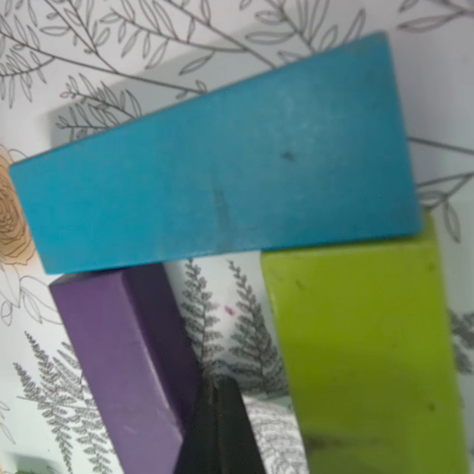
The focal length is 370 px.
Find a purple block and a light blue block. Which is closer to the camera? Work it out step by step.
Purple block: at (117, 308), depth ~ 9.1 cm
Light blue block: at (271, 164), depth ~ 6.5 cm
Comparison: 6.5 < 9.1
Answer: light blue block
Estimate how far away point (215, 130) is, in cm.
6.8
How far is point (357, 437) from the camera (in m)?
0.071
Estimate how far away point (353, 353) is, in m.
0.067
